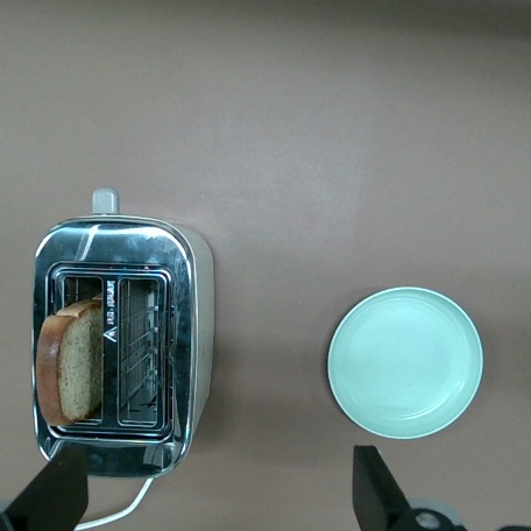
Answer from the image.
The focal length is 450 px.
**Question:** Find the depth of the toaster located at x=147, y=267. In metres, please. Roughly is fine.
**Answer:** Estimated at 0.41 m.

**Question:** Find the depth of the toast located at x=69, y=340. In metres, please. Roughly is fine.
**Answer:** Estimated at 0.38 m.

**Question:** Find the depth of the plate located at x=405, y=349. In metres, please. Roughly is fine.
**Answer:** Estimated at 0.59 m.

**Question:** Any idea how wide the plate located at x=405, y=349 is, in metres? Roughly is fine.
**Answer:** Probably around 0.20 m.

